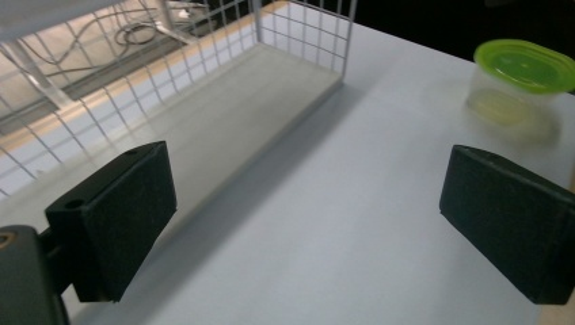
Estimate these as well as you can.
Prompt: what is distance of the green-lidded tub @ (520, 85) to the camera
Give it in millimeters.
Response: 309

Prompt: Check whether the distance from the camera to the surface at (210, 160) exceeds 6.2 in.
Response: yes

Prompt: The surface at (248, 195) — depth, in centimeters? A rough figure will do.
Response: 29

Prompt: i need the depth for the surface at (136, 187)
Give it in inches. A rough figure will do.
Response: 3

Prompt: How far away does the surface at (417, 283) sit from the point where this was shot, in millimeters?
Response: 238

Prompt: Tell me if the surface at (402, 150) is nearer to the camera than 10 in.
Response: no

